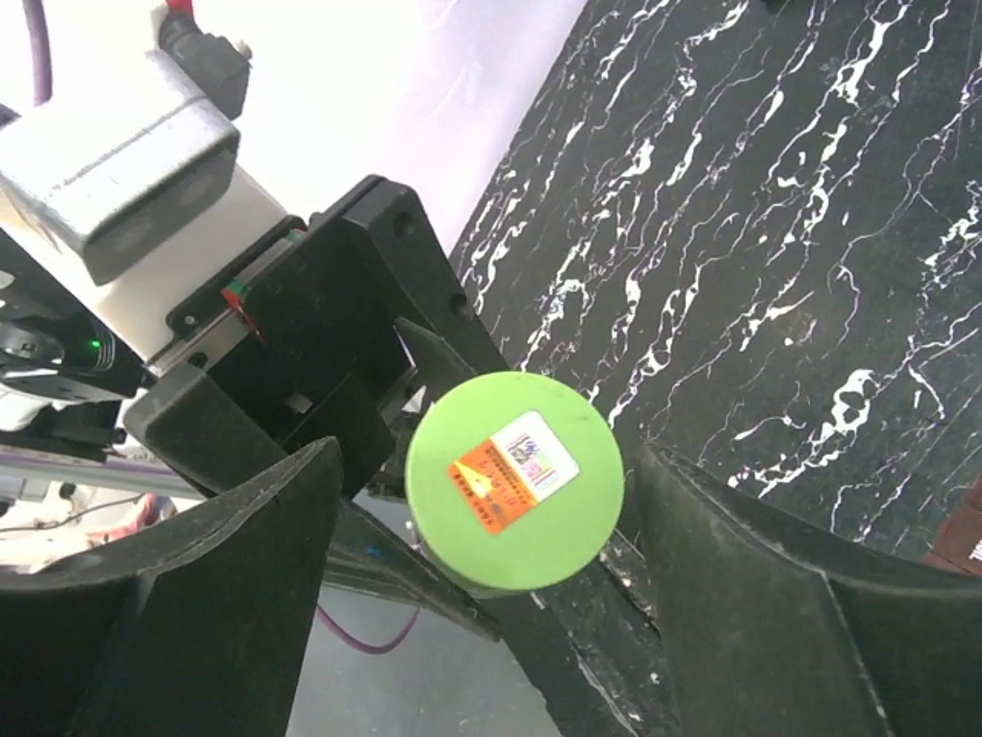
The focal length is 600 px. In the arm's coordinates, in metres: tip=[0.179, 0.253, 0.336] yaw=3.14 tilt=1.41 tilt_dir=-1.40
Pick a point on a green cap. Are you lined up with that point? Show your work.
Green cap: pixel (513, 461)
Where the gripper would land if lowered straight down: (485, 454)
Offset right in the picture ≈ 0.011 m
Offset up in the picture ≈ -0.005 m
Picture right, in the arm's axes = (cos(yaw), sin(yaw)) = (cos(3.14), sin(3.14)) = (-1.000, 0.002)
Picture up, in the arm's axes = (-sin(yaw), cos(yaw)) = (-0.002, -1.000)
Move = offset right · picture right + offset up · picture up = 0.011 · (-1.000, 0.002) + (-0.005) · (-0.002, -1.000) = (-0.011, 0.005) m
Goal = tip + move = (0.179, 0.253) + (-0.011, 0.005) = (0.168, 0.258) m
Distance to move = √((-0.011)² + 0.005²) = 0.012 m
Lined up (within 0.02 m)? 0.012 < 0.02, so yes
